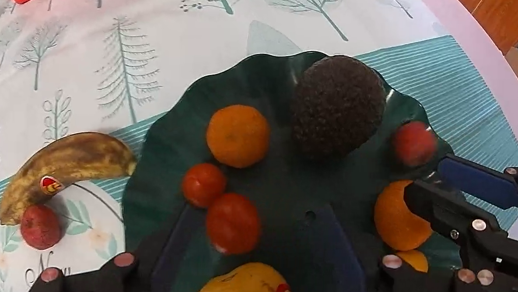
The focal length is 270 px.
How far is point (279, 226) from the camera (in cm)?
16.8
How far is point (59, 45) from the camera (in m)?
0.24
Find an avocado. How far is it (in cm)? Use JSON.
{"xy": [337, 105], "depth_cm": 14.9}
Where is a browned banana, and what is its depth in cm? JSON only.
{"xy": [68, 167], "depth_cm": 15.6}
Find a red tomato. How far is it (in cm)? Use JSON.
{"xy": [232, 229], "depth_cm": 14.5}
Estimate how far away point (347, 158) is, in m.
0.19
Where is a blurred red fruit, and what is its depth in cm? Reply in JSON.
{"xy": [414, 143], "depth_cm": 16.1}
